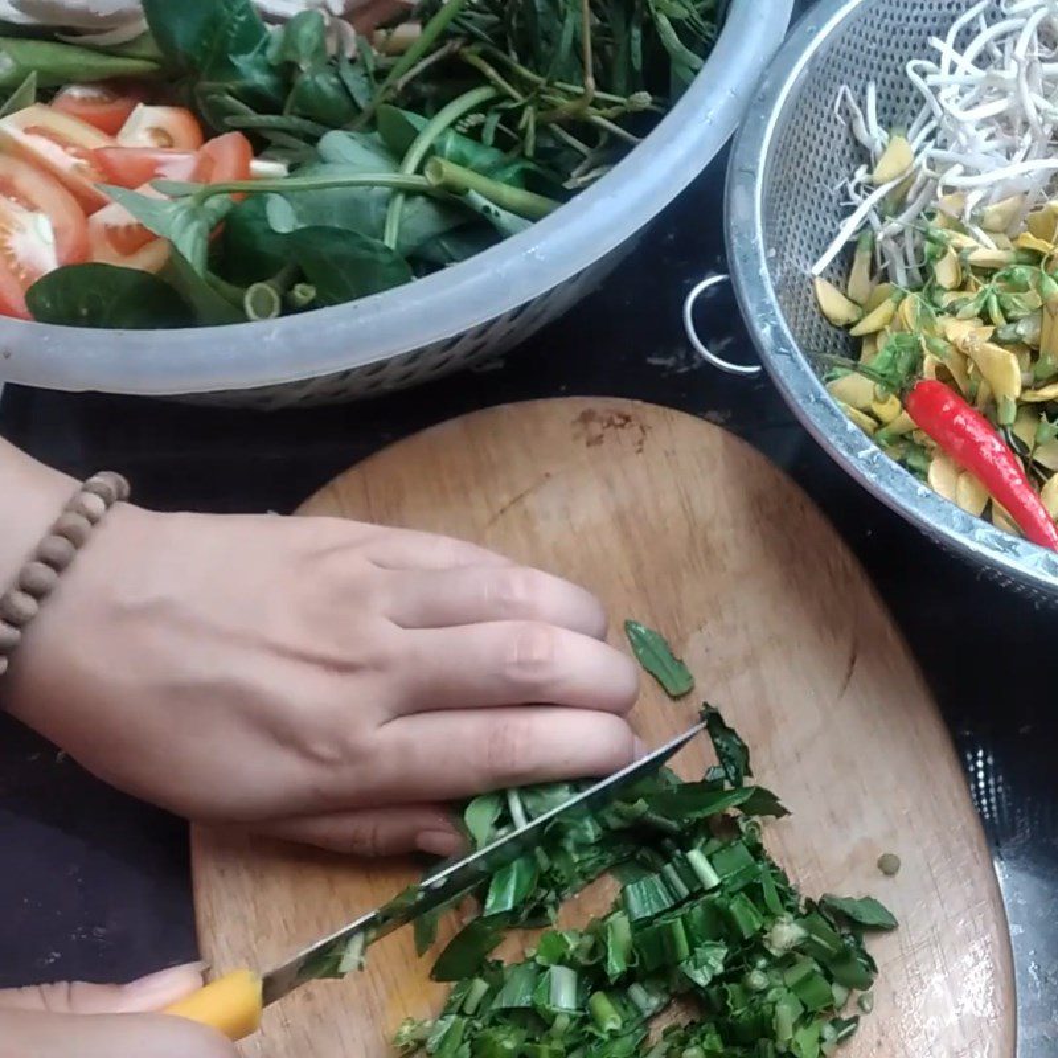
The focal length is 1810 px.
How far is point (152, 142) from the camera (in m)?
0.576
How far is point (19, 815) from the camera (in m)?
0.565
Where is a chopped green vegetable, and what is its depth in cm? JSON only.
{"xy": [659, 659], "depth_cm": 53.2}
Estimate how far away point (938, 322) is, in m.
0.544
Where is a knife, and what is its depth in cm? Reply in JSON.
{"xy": [422, 897], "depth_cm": 49.0}
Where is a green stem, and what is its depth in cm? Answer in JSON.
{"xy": [298, 184], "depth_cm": 53.3}
